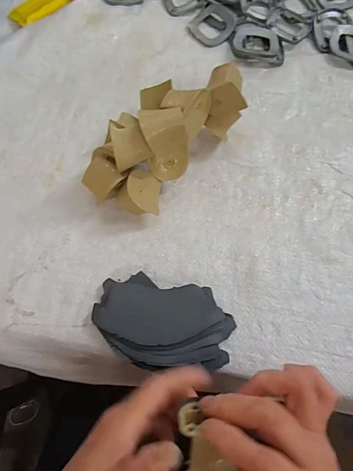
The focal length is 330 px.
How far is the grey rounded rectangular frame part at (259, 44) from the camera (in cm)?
45.9
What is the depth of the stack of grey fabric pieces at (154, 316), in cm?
32.4
